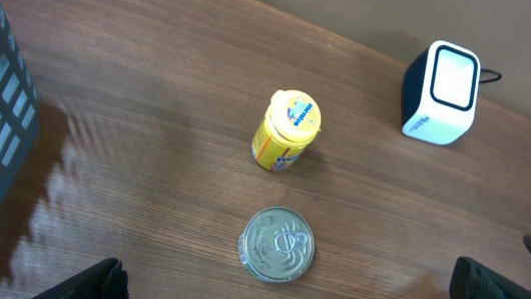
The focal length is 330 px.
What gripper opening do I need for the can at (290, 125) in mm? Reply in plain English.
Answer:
It's about 52mm across.
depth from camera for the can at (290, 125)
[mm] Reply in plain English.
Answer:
The can at (290, 125) sits about 311mm away.
